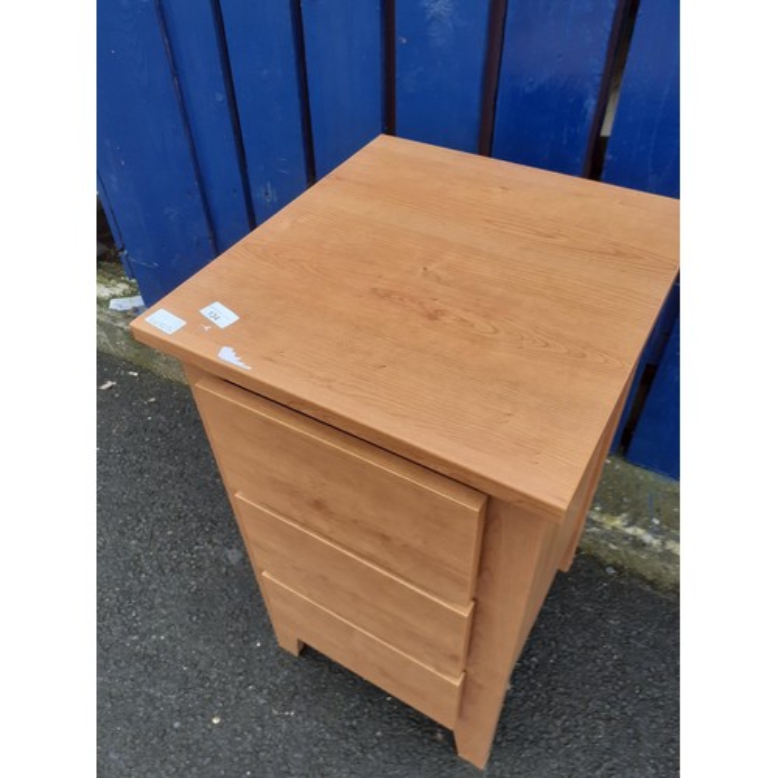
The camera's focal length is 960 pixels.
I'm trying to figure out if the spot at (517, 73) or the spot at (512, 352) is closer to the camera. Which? the spot at (512, 352)
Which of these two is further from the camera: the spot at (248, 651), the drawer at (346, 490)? the spot at (248, 651)
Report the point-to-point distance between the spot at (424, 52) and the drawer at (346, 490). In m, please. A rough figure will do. 0.6 meters
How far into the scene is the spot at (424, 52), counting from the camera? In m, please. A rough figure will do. 1.3 meters
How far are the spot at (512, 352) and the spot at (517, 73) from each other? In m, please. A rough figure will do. 0.5 meters
